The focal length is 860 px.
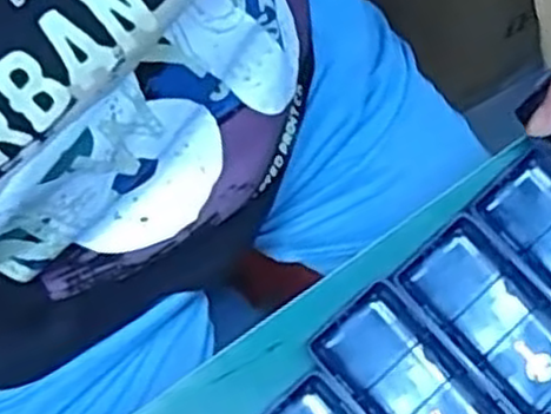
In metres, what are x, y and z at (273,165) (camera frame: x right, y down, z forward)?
(-0.001, -0.023, 0.483)

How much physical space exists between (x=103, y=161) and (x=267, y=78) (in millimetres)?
103

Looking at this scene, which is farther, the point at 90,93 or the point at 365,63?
the point at 365,63

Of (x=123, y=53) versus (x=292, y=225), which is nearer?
(x=123, y=53)

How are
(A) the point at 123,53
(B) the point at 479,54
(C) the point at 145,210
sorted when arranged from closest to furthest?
(A) the point at 123,53 → (C) the point at 145,210 → (B) the point at 479,54

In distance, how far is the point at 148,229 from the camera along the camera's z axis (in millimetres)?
450

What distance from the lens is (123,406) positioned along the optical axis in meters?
0.521

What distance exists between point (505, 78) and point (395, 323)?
0.762 metres

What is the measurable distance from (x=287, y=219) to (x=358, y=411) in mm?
244

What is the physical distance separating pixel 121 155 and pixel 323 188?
196mm

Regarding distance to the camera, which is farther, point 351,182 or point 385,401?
point 351,182

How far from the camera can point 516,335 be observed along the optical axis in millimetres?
367

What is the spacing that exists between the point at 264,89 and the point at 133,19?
15.8 cm

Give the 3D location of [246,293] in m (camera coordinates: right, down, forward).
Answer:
(-0.029, 0.088, 0.887)

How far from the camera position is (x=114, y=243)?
444mm

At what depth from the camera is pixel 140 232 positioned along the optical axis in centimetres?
44.9

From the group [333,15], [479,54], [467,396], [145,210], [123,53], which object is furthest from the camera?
[479,54]

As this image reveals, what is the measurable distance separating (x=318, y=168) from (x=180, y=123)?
15.8cm

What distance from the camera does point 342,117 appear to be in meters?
0.540

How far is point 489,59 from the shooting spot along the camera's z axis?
99.4cm

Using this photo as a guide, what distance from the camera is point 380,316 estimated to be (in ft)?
1.209

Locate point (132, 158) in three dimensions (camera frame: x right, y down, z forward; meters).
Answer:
(-0.065, -0.022, 0.403)

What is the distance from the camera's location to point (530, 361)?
1.196 ft
